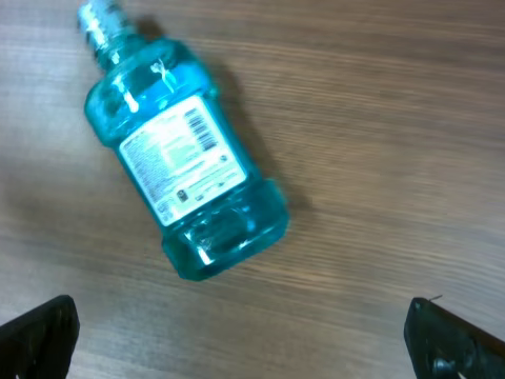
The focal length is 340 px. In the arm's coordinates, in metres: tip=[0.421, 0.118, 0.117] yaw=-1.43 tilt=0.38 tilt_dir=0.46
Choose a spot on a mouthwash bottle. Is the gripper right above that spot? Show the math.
Mouthwash bottle: at (155, 116)
Going straight down, the gripper lands at: (263, 239)
Error right in the image ≈ -0.062 m
Error up in the image ≈ 0.068 m
Image right, in the arm's axes = (cos(yaw), sin(yaw)) = (cos(-1.43), sin(-1.43)) = (0.140, -0.990)
Image up, in the arm's axes = (-sin(yaw), cos(yaw)) = (0.990, 0.140)
Move = error right × image right + error up × image up = -0.062 × (0.140, -0.990) + 0.068 × (0.990, 0.140) = (0.059, 0.071) m
Target = tip + move = (0.421, 0.118) + (0.059, 0.071) = (0.480, 0.189) m
Distance to move = √(0.059² + 0.071²) = 0.092 m
Lined up (within 0.02 m)? 0.092 ≥ 0.02, so no
